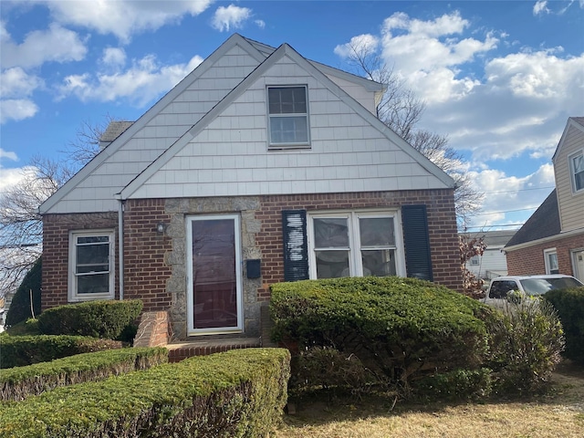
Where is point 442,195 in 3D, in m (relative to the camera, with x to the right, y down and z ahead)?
(2.71, -0.42, 8.72)

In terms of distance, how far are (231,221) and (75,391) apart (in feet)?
18.2

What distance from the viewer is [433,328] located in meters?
5.41

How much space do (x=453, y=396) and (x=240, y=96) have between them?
605cm

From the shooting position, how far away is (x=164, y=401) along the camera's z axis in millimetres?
2932

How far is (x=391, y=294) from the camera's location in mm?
6191

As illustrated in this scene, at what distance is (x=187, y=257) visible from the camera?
831 cm

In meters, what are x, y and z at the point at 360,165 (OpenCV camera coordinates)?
(1.24, -0.96, 8.72)

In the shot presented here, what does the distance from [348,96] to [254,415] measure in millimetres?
6478

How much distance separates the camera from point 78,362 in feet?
15.7

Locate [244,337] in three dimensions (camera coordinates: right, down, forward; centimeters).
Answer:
(-80, 198, 809)

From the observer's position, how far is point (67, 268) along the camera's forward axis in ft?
31.6

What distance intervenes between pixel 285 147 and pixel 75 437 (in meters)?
6.81

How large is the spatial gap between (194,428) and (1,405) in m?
1.25

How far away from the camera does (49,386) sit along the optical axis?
4387 mm

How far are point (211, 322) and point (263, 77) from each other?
14.9ft

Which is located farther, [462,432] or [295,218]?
[295,218]

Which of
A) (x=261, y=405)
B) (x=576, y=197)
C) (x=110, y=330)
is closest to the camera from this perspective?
(x=261, y=405)

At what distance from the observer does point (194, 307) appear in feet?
27.2

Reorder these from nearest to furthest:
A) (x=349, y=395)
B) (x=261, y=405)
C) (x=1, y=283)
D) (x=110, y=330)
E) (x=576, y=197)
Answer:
(x=261, y=405) → (x=349, y=395) → (x=110, y=330) → (x=576, y=197) → (x=1, y=283)

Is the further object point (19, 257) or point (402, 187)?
point (19, 257)

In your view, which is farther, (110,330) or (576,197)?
(576,197)

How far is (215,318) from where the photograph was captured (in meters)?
8.30
